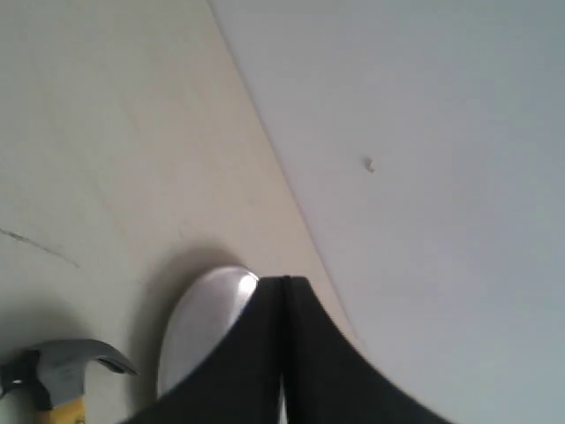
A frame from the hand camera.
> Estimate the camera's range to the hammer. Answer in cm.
27.4 centimeters
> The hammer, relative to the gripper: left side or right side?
left
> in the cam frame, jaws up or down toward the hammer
down
